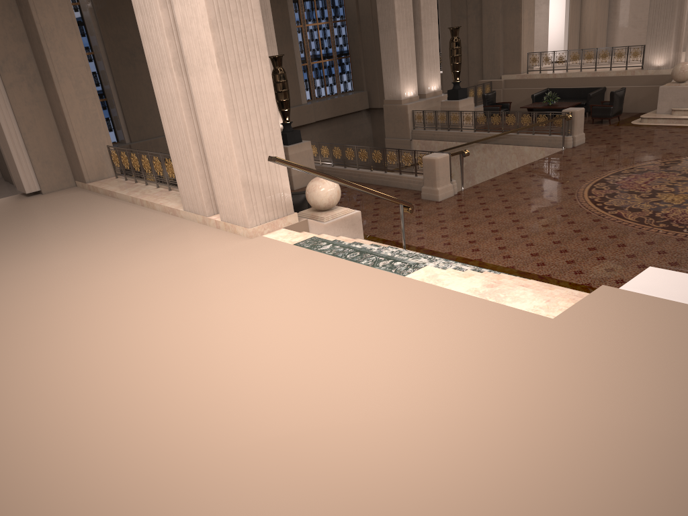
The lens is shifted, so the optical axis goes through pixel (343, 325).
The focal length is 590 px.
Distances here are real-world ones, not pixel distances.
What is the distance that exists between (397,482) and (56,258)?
6210 mm

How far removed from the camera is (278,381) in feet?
13.9

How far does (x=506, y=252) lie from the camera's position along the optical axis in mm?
8492

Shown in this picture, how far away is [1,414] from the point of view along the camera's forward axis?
4.29 m

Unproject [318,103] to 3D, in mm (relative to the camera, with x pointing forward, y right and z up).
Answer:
(22934, -1002, 8607)

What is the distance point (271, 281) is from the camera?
598 centimetres

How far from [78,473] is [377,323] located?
2.45 meters

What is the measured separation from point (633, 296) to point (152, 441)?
379 centimetres

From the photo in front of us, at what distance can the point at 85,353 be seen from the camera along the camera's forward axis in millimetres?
5018

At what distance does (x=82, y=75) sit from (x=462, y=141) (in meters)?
9.53

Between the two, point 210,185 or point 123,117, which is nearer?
point 210,185

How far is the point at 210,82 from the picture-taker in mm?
6687

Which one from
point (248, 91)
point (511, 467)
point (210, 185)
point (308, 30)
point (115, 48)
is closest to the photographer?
point (511, 467)

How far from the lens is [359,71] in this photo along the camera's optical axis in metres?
24.4

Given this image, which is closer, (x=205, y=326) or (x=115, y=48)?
(x=205, y=326)

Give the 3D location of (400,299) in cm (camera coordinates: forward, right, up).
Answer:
(521, 50, 23)

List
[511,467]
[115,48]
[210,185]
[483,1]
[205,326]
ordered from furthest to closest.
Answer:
1. [483,1]
2. [115,48]
3. [210,185]
4. [205,326]
5. [511,467]

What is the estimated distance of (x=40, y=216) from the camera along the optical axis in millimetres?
9865

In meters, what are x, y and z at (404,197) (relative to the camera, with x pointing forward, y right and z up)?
(11.75, 1.19, 2.54)

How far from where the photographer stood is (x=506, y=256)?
8.36 metres

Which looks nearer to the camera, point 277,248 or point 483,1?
point 277,248

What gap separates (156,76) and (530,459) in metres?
6.81

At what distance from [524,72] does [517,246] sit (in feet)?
43.4
